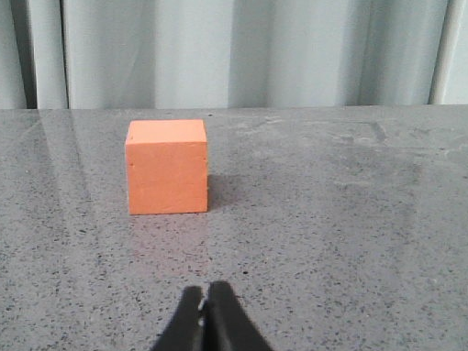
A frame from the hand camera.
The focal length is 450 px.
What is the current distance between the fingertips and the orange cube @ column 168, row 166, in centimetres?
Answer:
22.9cm.
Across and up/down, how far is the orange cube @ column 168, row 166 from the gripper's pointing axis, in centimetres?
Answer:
Left 3.2cm and down 2.7cm.
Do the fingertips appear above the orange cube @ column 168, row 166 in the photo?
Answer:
No.
